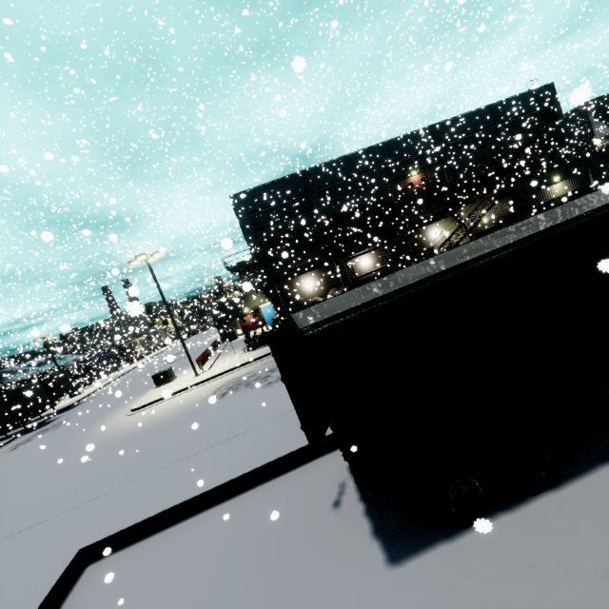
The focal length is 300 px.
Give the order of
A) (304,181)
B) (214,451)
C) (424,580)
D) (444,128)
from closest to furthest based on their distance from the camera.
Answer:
(424,580) < (214,451) < (304,181) < (444,128)

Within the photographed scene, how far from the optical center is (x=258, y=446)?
9102mm

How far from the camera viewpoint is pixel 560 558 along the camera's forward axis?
4.03 meters

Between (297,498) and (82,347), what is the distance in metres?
78.4

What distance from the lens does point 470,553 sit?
4496 mm

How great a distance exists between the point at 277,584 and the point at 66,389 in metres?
41.3

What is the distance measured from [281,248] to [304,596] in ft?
89.4

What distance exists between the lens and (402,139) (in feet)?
113

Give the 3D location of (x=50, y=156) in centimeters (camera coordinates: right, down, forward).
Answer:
(-571, -333, 686)

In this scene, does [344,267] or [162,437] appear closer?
[162,437]

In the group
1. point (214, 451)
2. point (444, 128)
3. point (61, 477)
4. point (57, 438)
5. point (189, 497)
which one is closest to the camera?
point (189, 497)

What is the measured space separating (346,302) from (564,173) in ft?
116

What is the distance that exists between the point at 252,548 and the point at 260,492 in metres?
1.64

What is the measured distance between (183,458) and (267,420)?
305cm

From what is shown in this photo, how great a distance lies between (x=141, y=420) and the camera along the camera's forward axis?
18.5m

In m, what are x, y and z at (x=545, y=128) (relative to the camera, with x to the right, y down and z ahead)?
(29.21, -21.26, 36.88)

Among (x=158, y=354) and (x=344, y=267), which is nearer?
(x=344, y=267)

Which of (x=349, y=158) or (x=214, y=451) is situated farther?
(x=349, y=158)

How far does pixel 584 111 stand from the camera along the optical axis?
183 ft

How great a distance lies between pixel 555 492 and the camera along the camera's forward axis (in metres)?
4.89

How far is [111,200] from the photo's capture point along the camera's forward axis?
5.58 meters

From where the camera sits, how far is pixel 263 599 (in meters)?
5.01

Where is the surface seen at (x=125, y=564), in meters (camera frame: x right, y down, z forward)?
(-4.17, 6.05, 7.08)
